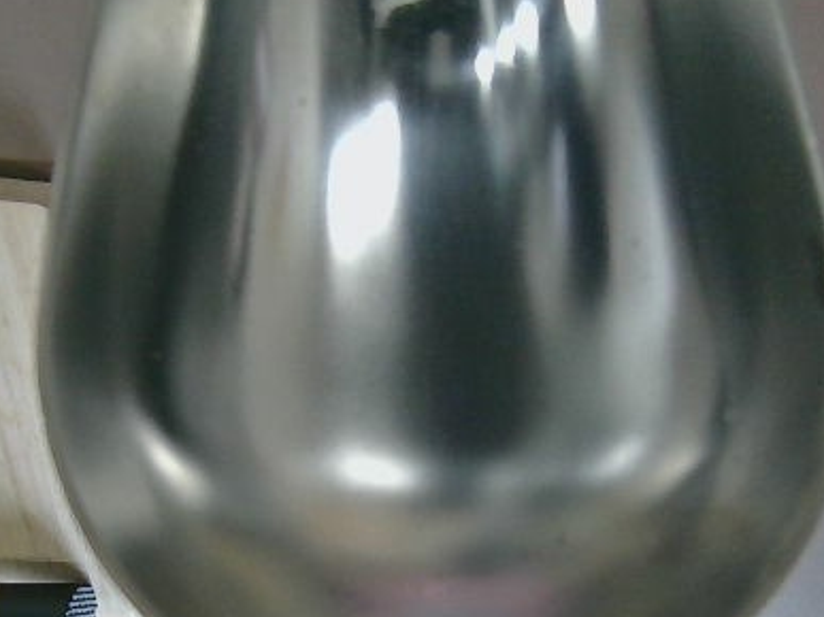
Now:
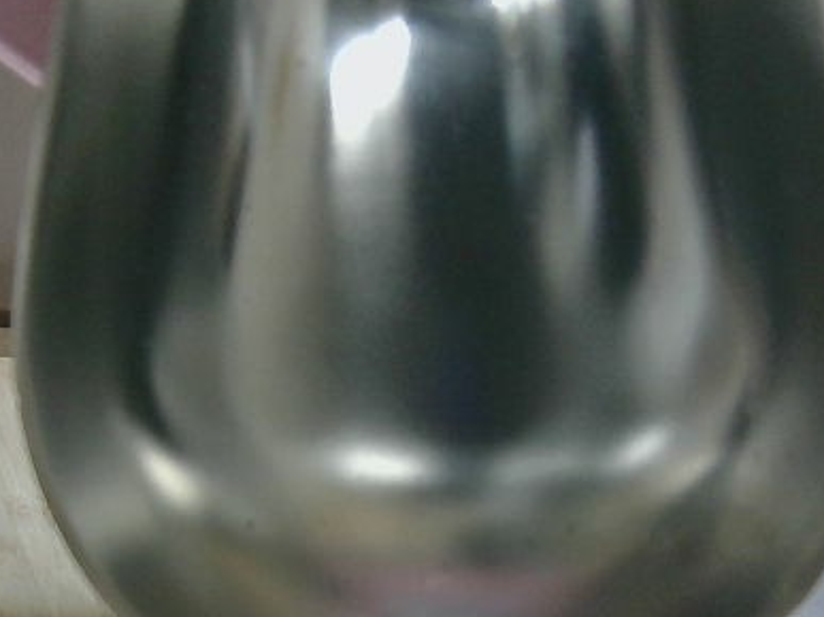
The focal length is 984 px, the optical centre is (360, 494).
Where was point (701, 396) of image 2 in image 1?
moved
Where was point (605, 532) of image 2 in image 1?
moved
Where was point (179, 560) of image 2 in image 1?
moved
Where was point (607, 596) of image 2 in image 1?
on the gripper
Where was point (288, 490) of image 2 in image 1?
moved
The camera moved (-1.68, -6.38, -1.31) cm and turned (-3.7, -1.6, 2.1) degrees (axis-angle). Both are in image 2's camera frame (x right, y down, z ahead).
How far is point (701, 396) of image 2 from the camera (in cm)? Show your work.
In image 1: it moved, so can't triangulate
Depth ≈ 9.5 cm
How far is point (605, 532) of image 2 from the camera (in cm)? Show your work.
In image 1: it moved, so can't triangulate
Depth ≈ 9.1 cm
